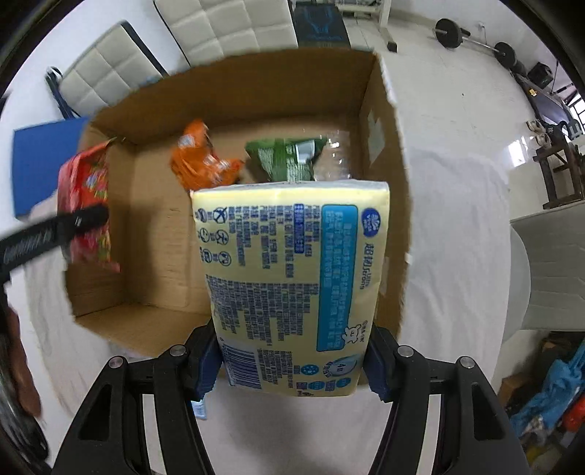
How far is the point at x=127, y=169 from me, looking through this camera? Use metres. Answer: Maybe 0.267 metres.
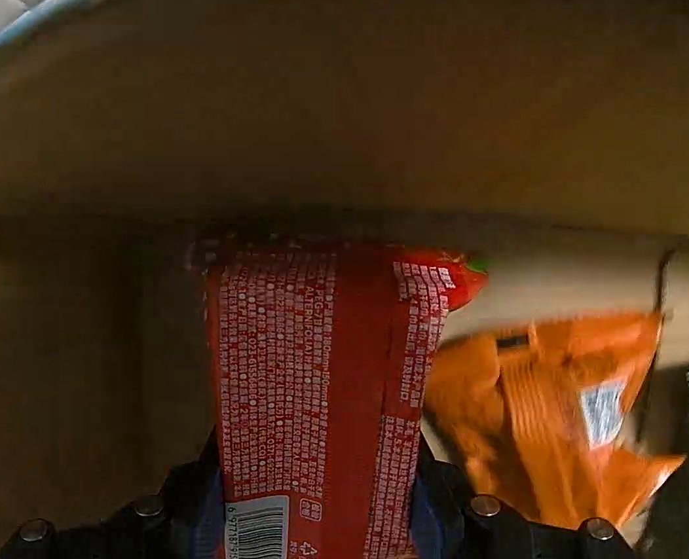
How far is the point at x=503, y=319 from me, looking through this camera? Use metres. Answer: Maybe 0.145 metres.
